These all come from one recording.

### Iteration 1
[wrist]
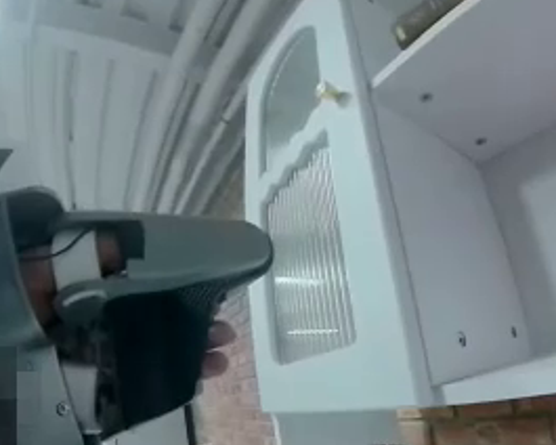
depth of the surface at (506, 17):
23.4 cm

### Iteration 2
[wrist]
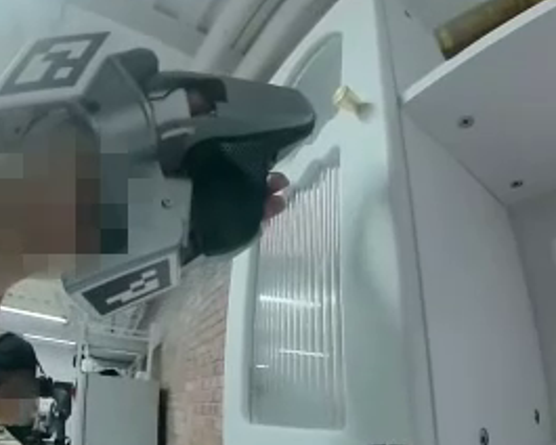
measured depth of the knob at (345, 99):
27.6 cm

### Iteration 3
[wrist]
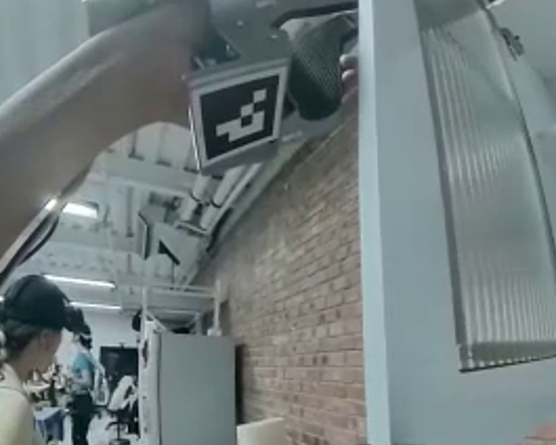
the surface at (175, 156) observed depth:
279.5 cm
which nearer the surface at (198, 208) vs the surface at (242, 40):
the surface at (242, 40)
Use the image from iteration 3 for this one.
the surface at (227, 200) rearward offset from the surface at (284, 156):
41.3 cm
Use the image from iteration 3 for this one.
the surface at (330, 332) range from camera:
120.6 cm
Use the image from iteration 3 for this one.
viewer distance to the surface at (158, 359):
193.7 cm
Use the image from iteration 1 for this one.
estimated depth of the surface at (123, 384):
15.8 cm
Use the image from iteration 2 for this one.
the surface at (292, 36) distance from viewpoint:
116.1 cm
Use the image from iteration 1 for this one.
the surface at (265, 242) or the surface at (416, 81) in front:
the surface at (265, 242)
